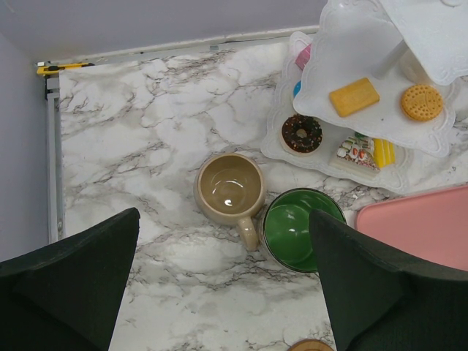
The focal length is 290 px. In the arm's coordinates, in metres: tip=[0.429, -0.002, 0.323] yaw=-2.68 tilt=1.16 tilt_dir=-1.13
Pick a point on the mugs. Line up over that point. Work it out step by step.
Mugs: at (230, 189)
Going straight down, the gripper lands at: (221, 247)
Error right in the picture ≈ 0.012 m
Error up in the picture ≈ 0.088 m
Picture right, in the arm's axes = (cos(yaw), sin(yaw)) = (cos(-2.68), sin(-2.68)) = (-0.895, -0.445)
Picture up, in the arm's axes = (-sin(yaw), cos(yaw)) = (0.445, -0.895)
Move = error right × picture right + error up × picture up = 0.012 × (-0.895, -0.445) + 0.088 × (0.445, -0.895) = (0.028, -0.084) m
New position = tip + move = (0.429, -0.002) + (0.028, -0.084) = (0.457, -0.086) m
Distance to move = √(0.028² + (-0.084)²) = 0.089 m
Already lined up (within 0.02 m)? 0.089 ≥ 0.02, so no
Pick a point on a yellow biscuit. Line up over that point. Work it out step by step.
Yellow biscuit: at (355, 97)
Going straight down, the gripper lands at: (221, 247)
Error right in the picture ≈ 0.162 m
Error up in the picture ≈ 0.174 m
Picture right, in the arm's axes = (cos(yaw), sin(yaw)) = (cos(-2.68), sin(-2.68)) = (-0.895, -0.445)
Picture up, in the arm's axes = (-sin(yaw), cos(yaw)) = (0.445, -0.895)
Move = error right × picture right + error up × picture up = 0.162 × (-0.895, -0.445) + 0.174 × (0.445, -0.895) = (-0.068, -0.228) m
New position = tip + move = (0.429, -0.002) + (-0.068, -0.228) = (0.361, -0.230) m
Distance to move = √((-0.068)² + (-0.228)²) = 0.238 m
Already lined up (within 0.02 m)? 0.238 ≥ 0.02, so no
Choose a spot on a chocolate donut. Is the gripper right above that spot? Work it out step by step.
Chocolate donut: at (301, 133)
Going straight down, the gripper lands at: (221, 247)
Error right in the picture ≈ 0.127 m
Error up in the picture ≈ 0.178 m
Picture right, in the arm's axes = (cos(yaw), sin(yaw)) = (cos(-2.68), sin(-2.68)) = (-0.895, -0.445)
Picture up, in the arm's axes = (-sin(yaw), cos(yaw)) = (0.445, -0.895)
Move = error right × picture right + error up × picture up = 0.127 × (-0.895, -0.445) + 0.178 × (0.445, -0.895) = (-0.034, -0.216) m
New position = tip + move = (0.429, -0.002) + (-0.034, -0.216) = (0.395, -0.218) m
Distance to move = √((-0.034)² + (-0.216)²) = 0.219 m
Lined up (within 0.02 m)? 0.219 ≥ 0.02, so no
